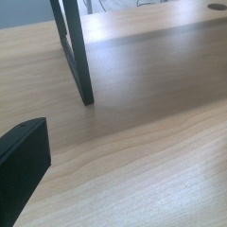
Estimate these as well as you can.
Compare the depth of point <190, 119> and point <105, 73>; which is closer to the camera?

point <190, 119>

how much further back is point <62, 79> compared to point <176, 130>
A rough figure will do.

80 mm

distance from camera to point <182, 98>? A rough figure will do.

268 mm

